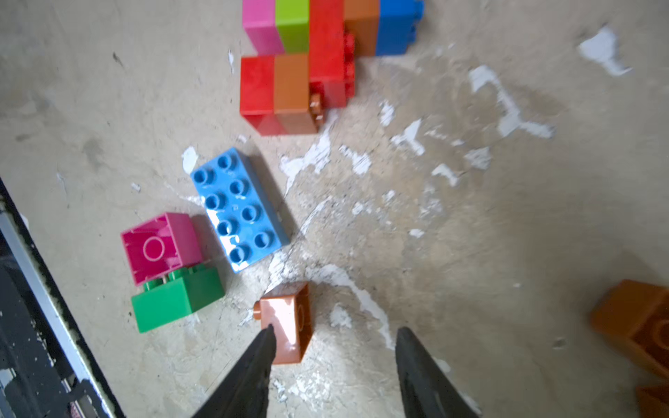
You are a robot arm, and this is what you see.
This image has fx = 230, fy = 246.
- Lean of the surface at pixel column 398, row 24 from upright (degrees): 3
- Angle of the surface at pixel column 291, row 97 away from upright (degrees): 90
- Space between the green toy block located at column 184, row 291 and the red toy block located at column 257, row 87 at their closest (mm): 85
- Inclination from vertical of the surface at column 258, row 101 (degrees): 90
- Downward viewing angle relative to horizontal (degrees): 84
